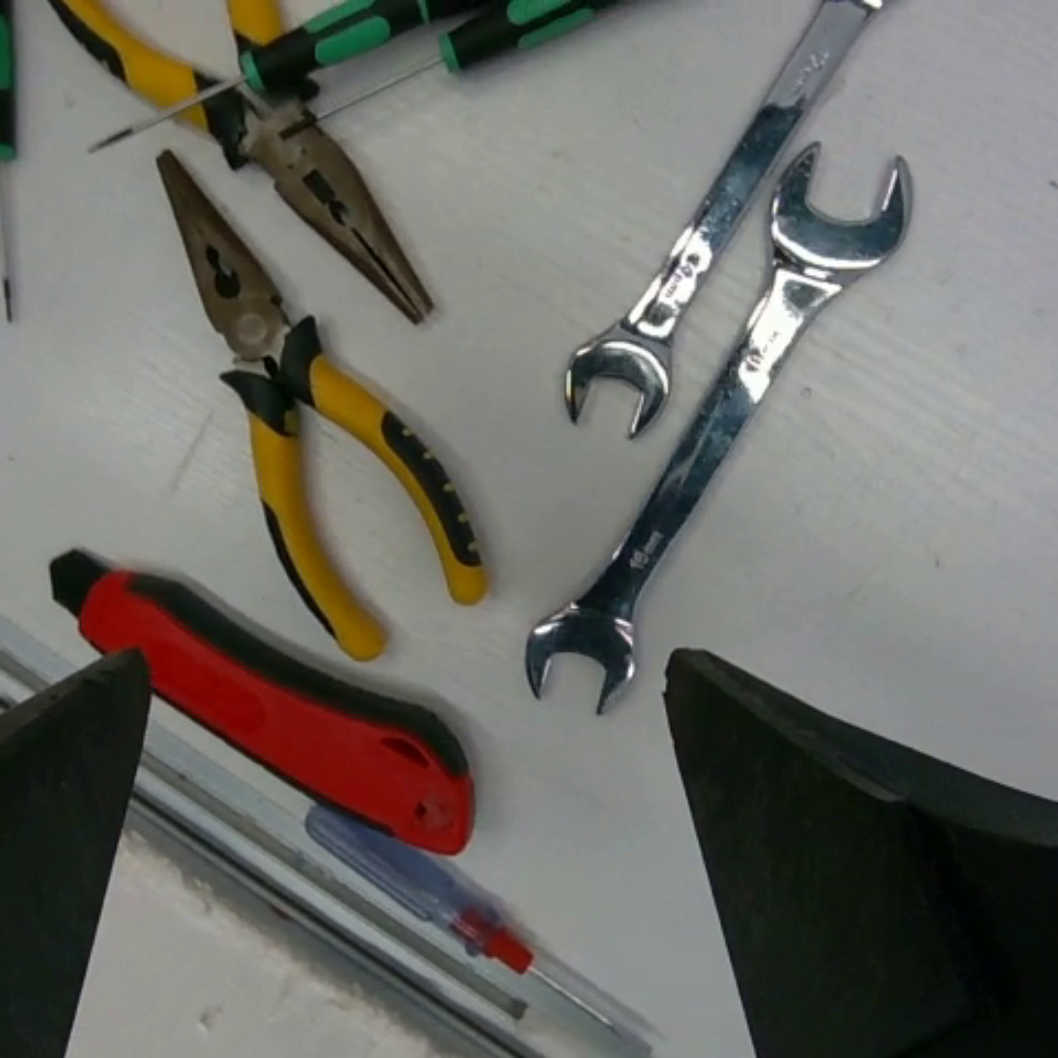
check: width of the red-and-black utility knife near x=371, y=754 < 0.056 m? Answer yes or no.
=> Yes
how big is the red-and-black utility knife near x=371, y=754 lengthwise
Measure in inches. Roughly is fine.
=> 6 in
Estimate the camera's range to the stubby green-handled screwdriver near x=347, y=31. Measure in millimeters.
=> 225 mm
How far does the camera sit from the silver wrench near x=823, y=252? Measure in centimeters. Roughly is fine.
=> 23 cm
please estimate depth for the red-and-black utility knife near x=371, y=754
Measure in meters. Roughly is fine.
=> 0.26 m
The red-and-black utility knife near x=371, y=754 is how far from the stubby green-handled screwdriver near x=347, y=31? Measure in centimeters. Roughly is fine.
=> 20 cm
